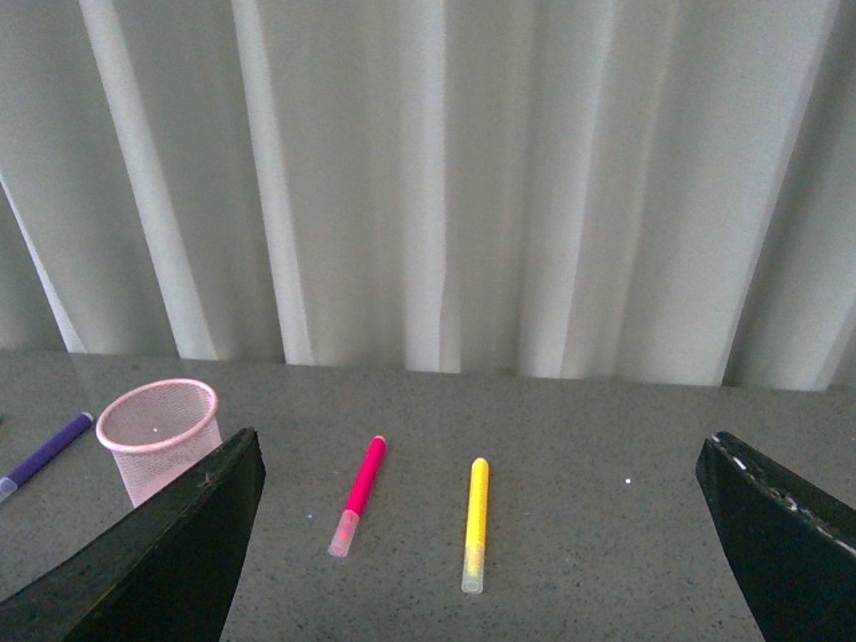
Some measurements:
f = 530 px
Hey, is the pink pen at x=359, y=496 within 800 millimetres of your fingertips right now? yep
